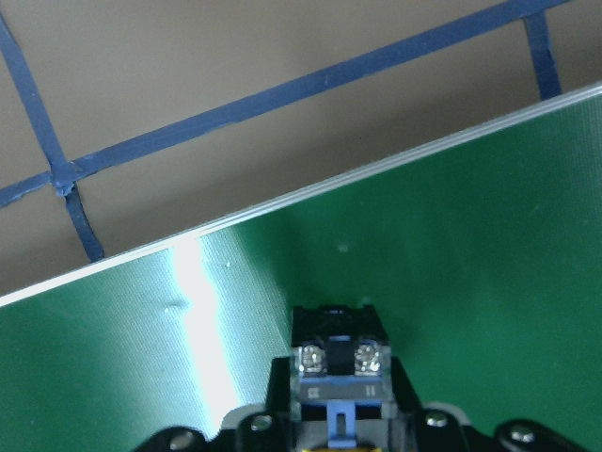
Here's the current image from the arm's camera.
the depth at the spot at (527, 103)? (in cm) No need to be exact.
21 cm
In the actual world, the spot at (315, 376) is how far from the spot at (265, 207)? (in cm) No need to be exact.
6 cm
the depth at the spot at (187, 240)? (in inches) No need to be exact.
6 in
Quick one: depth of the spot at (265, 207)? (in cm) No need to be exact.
16 cm
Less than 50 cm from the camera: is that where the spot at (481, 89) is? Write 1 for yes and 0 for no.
1
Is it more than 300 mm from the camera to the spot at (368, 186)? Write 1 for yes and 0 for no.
0
